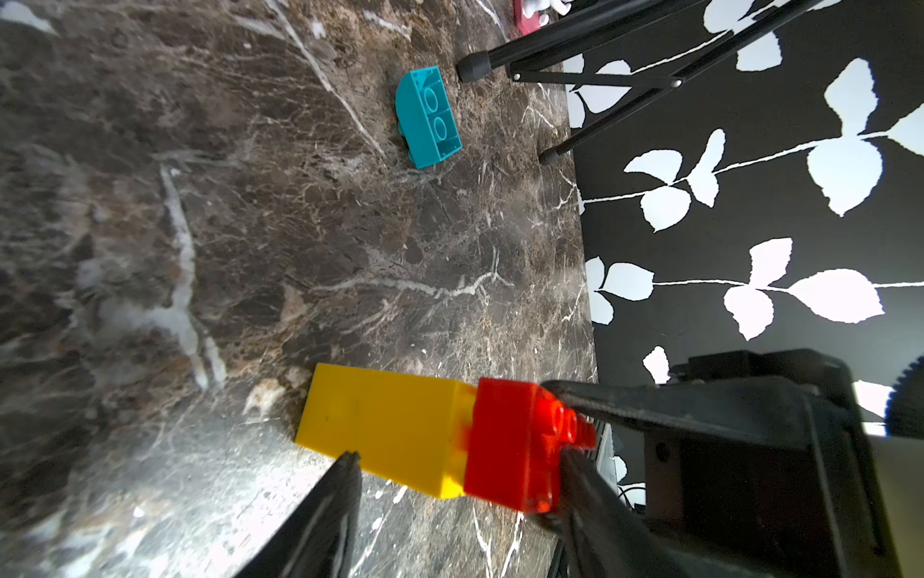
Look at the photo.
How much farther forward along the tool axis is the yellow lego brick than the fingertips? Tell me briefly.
Close to 1.7 cm.
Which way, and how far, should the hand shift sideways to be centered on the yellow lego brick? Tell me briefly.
1.9 cm left, roughly.
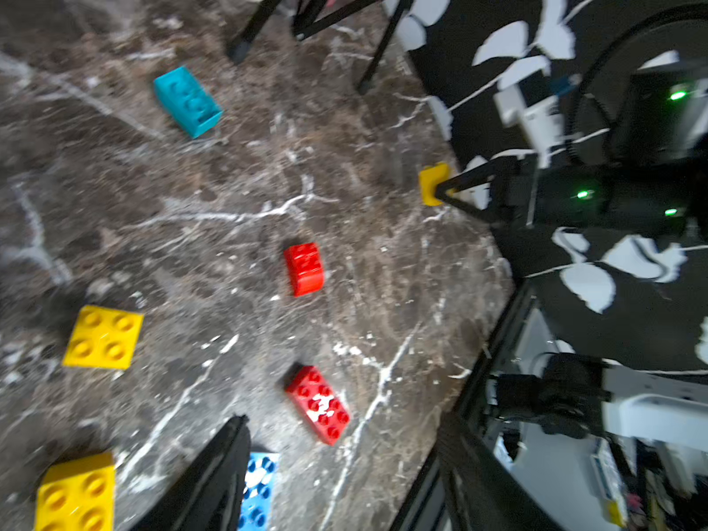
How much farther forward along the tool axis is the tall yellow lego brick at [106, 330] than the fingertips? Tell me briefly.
Close to 8.1 cm.
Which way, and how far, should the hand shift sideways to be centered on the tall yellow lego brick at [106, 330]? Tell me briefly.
14.2 cm left, roughly.
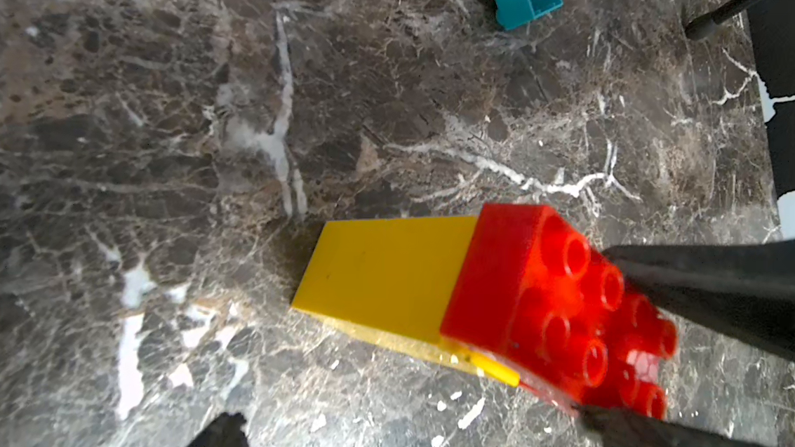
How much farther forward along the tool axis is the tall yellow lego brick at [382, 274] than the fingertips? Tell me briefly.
Close to 4.6 cm.
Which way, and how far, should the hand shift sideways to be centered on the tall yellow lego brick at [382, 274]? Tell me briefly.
1.1 cm left, roughly.
